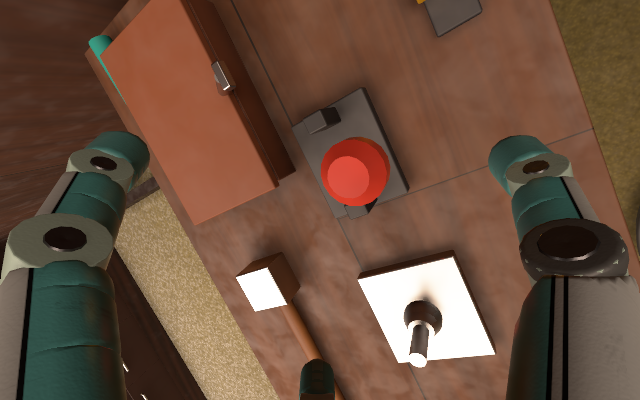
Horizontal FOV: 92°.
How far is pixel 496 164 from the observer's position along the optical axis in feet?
0.35

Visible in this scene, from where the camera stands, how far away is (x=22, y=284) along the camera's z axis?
0.06 metres

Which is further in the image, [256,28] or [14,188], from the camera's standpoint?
[14,188]

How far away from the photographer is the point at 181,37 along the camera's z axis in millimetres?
289

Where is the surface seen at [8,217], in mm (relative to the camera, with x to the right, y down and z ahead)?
(-1281, 72, 1269)

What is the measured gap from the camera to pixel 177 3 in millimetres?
280

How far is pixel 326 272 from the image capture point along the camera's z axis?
0.39 meters

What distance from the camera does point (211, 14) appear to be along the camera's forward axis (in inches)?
12.53

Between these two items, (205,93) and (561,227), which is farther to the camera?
(205,93)

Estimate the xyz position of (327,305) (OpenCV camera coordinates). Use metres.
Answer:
(0.010, 0.138, 0.403)

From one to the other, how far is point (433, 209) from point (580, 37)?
869 millimetres

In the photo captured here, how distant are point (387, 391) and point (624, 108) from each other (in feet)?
3.16

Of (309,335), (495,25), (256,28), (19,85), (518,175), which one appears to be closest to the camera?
(518,175)

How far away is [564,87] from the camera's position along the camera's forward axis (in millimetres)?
243

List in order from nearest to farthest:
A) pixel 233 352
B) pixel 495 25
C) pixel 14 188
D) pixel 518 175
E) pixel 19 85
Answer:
pixel 518 175 < pixel 495 25 < pixel 19 85 < pixel 14 188 < pixel 233 352

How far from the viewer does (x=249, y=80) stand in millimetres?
336

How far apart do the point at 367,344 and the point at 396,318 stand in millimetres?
74

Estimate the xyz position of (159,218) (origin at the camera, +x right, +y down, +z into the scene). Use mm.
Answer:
(-860, 99, 1654)

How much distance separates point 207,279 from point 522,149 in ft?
5.78

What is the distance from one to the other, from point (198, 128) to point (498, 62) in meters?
0.28

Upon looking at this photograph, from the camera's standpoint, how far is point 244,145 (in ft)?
0.99

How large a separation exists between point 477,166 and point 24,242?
12.00 inches
